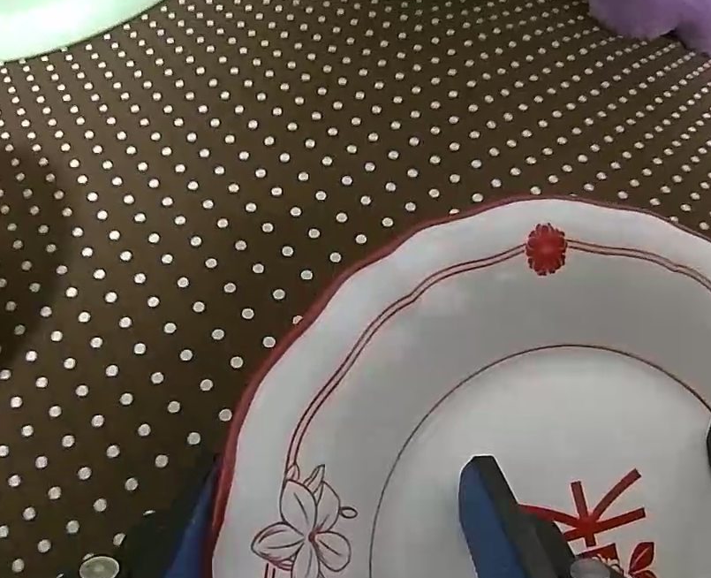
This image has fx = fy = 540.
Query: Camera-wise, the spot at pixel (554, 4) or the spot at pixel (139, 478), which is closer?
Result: the spot at pixel (139, 478)
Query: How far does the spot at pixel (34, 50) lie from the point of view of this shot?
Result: 23.8 cm
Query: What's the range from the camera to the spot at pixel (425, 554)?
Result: 11.6 cm
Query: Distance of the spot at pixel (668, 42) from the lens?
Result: 27.5 cm
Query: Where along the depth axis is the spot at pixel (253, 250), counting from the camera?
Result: 18.1 cm
